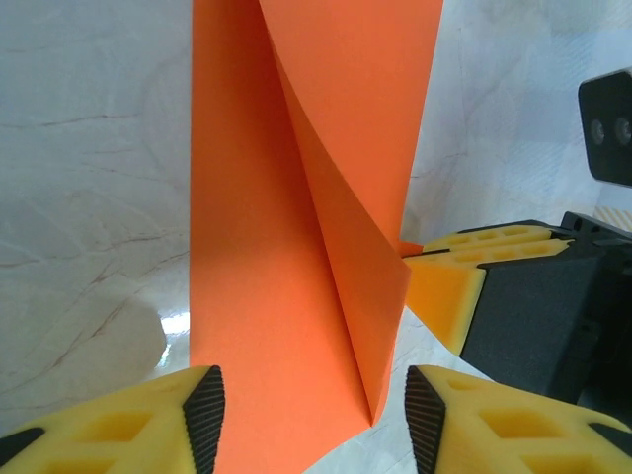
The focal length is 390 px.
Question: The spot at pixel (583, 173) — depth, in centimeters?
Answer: approximately 42.0 cm

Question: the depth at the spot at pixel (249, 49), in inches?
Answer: approximately 3.6 in

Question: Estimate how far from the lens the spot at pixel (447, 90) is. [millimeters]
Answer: approximately 164 mm

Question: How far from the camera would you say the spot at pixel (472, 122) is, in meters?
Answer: approximately 0.189 m

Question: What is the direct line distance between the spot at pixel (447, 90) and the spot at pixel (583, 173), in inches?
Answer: approximately 13.9 in

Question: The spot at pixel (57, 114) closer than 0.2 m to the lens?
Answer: yes

